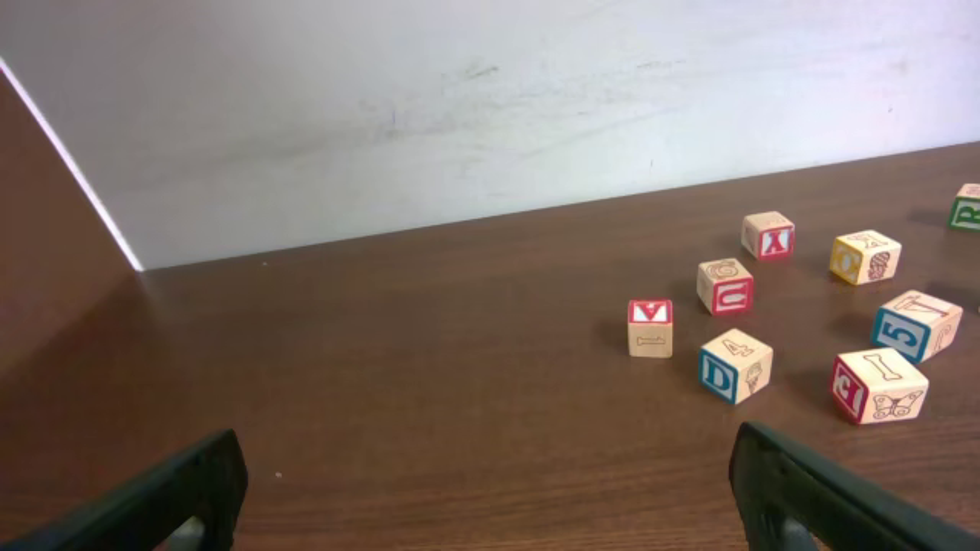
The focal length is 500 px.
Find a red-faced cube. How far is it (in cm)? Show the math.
Location: (726, 283)
Edges: (725, 259), (725, 314)
Size in pixels = 314 - 259 = 55 px
Physical size ≈ 4.3 cm
Distance = focal length · physical size / size in pixels = 500 · 4.3 / 55 = 39.1 cm
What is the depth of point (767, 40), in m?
0.529
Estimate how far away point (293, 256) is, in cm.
64.3
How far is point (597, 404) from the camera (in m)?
0.330
